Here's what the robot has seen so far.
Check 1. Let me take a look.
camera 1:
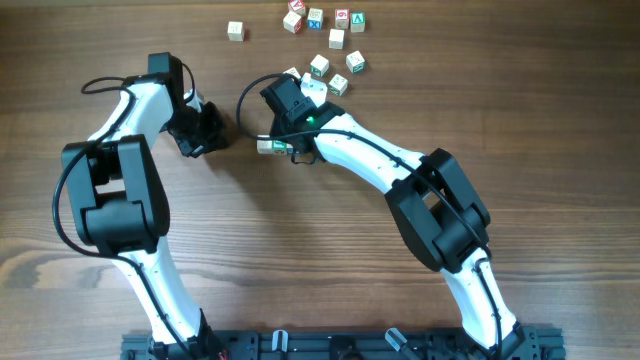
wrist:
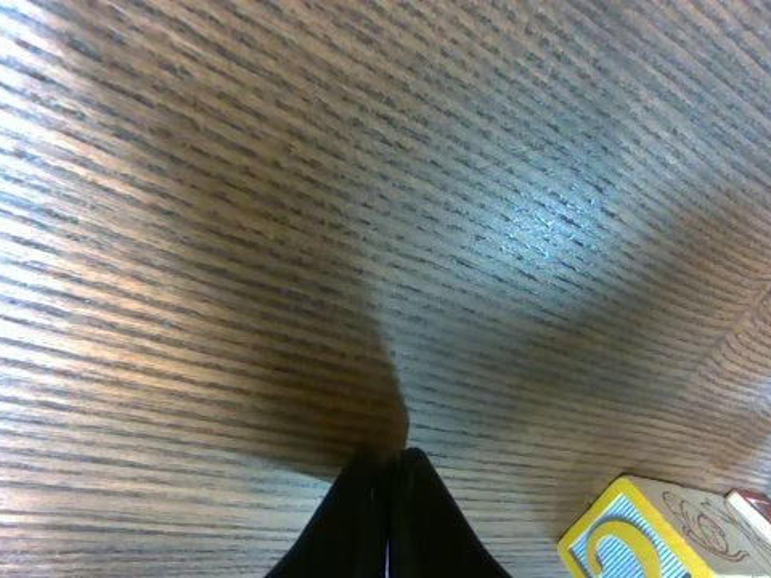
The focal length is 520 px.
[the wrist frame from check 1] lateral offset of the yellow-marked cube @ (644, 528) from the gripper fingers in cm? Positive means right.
+6
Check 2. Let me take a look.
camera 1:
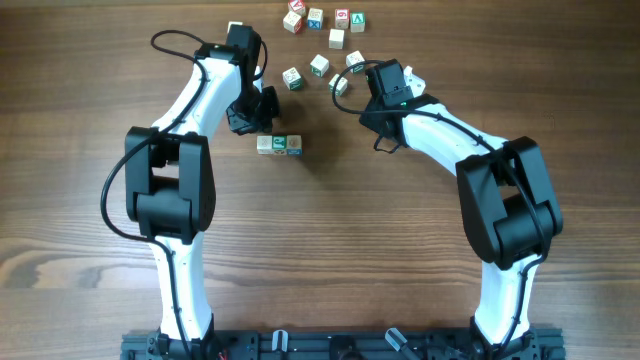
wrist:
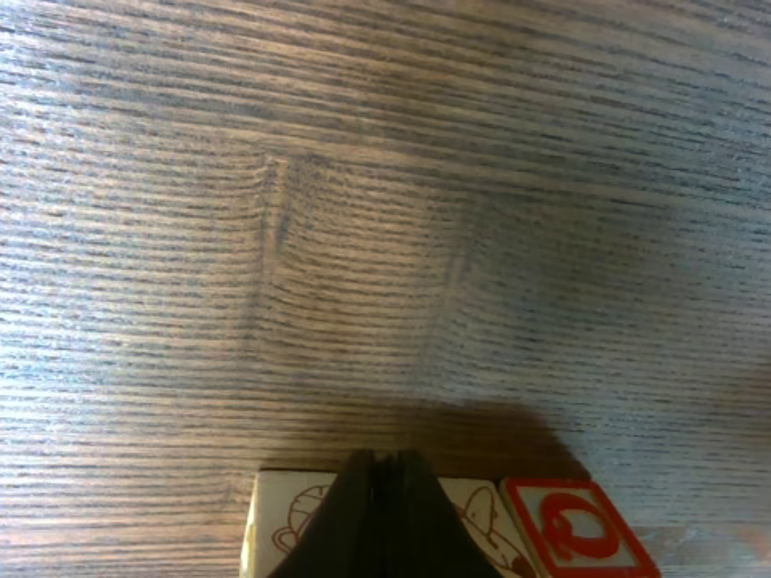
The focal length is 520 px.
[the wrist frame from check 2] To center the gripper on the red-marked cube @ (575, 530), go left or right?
right
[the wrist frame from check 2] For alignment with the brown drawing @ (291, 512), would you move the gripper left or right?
left
